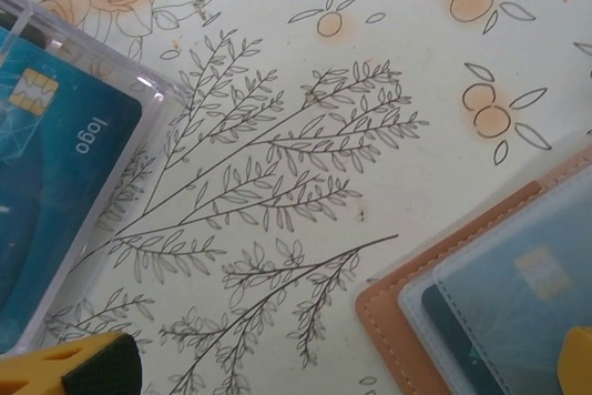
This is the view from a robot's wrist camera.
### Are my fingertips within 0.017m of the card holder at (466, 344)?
no

